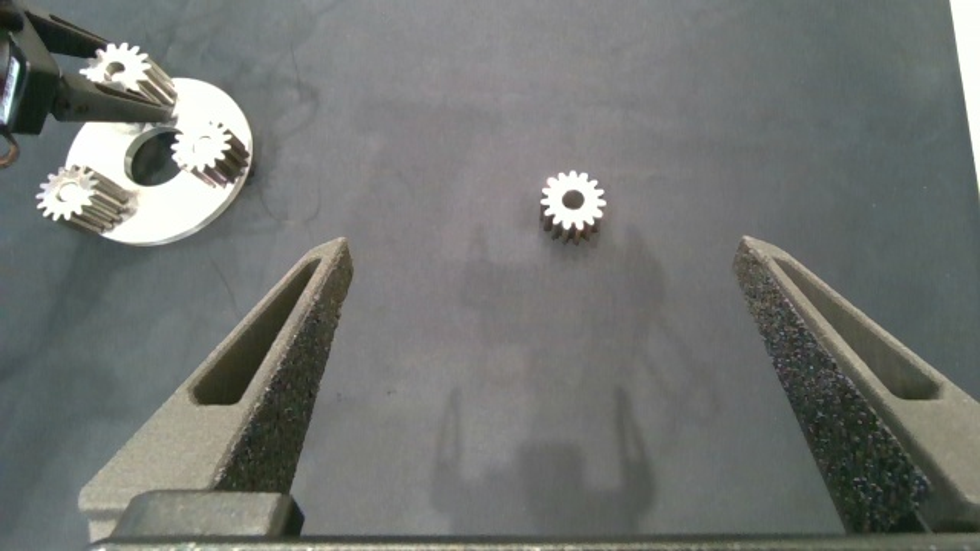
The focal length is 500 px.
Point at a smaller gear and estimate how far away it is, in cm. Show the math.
Position in the image: (83, 201)
Opposite edges: (77, 225), (93, 171)
Span in pixels = √((93 - 77)² + (225 - 171)²) = 56 px
Physical span ≈ 3.9 cm
Depth = focal length · physical span / span in pixels = 500 · 3.9 / 56 = 34.8 cm
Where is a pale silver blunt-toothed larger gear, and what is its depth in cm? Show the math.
Position in the image: (573, 201)
Opposite edges: (566, 241), (578, 173)
Span in pixels = √((578 - 566)² + (241 - 173)²) = 69 px
Physical span ≈ 4.5 cm
Depth = focal length · physical span / span in pixels = 500 · 4.5 / 69 = 32.6 cm
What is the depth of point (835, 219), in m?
0.338
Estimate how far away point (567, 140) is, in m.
0.366
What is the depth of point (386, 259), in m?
0.346
